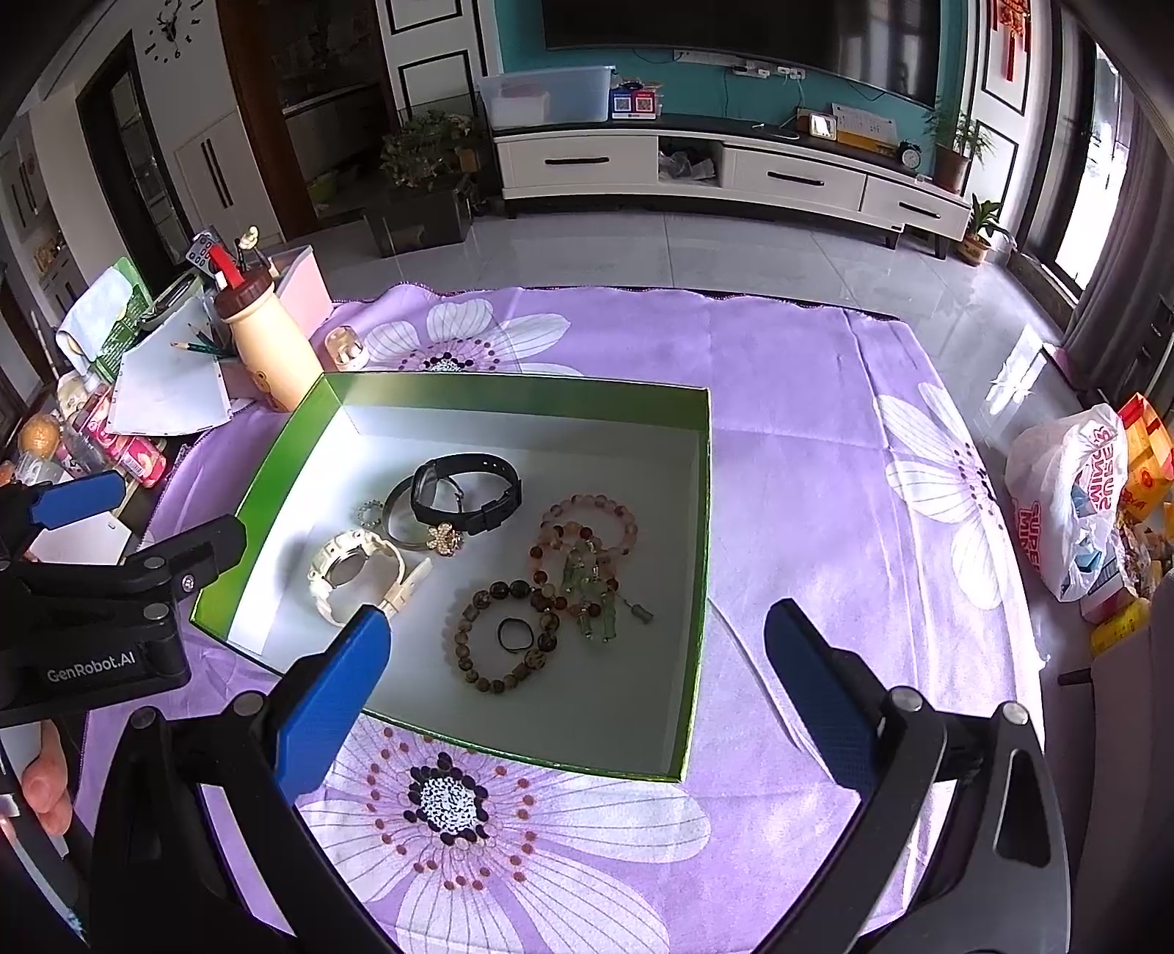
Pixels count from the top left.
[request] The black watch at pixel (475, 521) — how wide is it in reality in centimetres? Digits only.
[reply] 7.1
